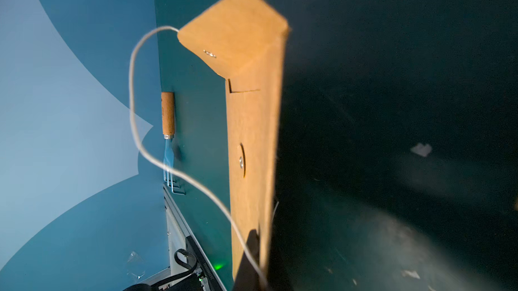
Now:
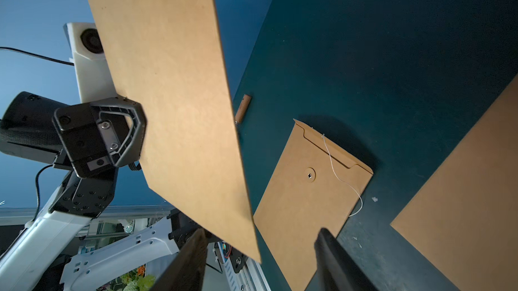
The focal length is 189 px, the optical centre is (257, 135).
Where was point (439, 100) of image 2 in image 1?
out of view
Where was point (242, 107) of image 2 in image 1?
[166, 112]
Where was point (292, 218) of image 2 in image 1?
hidden
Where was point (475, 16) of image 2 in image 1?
out of view
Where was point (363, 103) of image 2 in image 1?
out of view
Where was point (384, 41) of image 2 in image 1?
out of view
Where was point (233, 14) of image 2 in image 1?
out of view
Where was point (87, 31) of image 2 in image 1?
moved
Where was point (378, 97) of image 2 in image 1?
out of view
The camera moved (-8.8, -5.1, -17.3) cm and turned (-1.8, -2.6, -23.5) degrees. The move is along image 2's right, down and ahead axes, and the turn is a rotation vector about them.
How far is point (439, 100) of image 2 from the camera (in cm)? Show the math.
Same point in image 1: out of view, so can't triangulate
Estimated depth ≈ 21.9 cm
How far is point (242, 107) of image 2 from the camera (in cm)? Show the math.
Same point in image 1: (166, 112)
Lens distortion: small
Corrected for the turn = (166, 112) rotated by (1.8, 2.6, 23.5) degrees = (193, 74)
Parallax in x = 193 - 242 = -49 px
Pixels from centre = 193 - 257 = -64 px
Depth = (focal length · move right - pixels from centre · move ahead) / parallax = (189 · (-8.8) - (-64) · (-17.3)) / (-49) = (-1663.2 - 1107.2) / (-49) = -2770.4 / (-49) = 56.5 cm
